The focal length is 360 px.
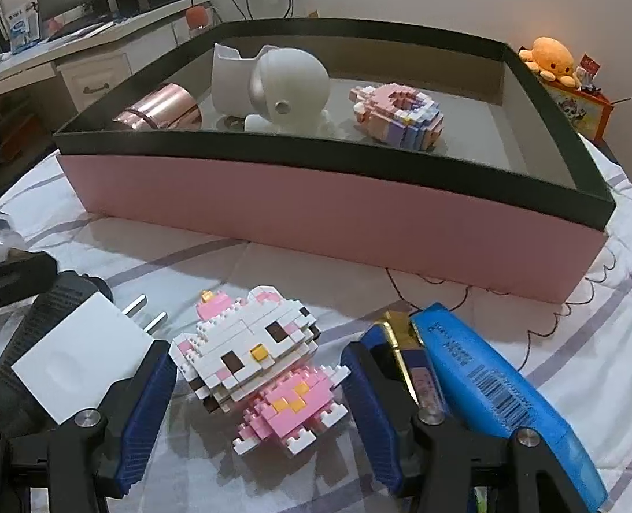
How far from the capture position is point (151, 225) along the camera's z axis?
0.18 meters

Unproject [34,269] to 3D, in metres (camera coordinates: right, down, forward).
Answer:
(-0.116, 0.005, 0.115)

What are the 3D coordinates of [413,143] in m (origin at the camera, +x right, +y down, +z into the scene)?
(0.060, -0.067, 0.202)

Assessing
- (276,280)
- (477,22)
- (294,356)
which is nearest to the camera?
(294,356)

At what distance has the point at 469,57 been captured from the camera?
265mm

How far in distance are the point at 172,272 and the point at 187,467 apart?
3.56 inches

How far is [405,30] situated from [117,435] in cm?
34.3

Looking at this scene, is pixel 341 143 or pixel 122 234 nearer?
pixel 341 143

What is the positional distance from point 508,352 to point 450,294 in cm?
3.7

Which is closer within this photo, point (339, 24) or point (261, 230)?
point (261, 230)

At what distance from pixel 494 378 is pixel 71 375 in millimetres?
143

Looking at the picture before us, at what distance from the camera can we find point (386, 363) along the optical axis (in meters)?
0.11

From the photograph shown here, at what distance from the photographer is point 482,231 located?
5.07 inches

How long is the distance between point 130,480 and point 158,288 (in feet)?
0.34

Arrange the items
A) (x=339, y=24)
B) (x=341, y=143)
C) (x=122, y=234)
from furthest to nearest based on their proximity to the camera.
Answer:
(x=339, y=24), (x=122, y=234), (x=341, y=143)

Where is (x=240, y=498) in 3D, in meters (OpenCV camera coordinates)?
(-0.021, 0.078, 0.095)

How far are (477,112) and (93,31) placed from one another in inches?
42.93

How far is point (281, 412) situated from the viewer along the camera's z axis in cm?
9.1

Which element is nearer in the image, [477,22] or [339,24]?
[339,24]

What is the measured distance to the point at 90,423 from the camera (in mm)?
63

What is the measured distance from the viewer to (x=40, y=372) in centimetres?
9.3

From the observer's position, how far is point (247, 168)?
13.9 cm

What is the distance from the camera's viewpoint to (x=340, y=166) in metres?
0.13
